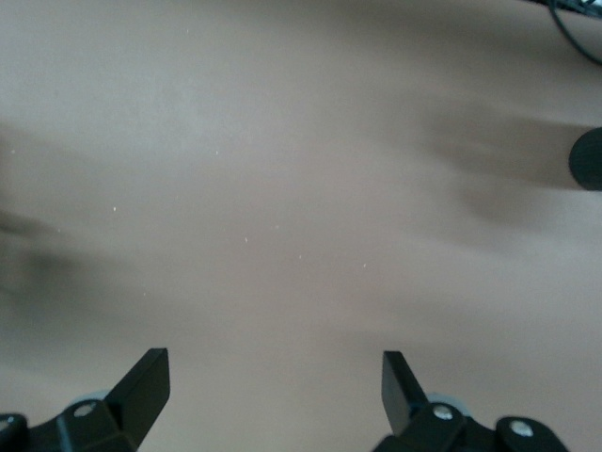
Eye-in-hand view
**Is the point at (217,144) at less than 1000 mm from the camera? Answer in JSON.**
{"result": true}

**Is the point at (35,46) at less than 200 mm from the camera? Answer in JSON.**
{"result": false}

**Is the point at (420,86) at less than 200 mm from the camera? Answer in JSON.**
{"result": false}

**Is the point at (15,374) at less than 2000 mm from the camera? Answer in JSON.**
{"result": true}

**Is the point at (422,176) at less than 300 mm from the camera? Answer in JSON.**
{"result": false}

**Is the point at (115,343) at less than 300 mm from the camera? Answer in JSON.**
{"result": false}

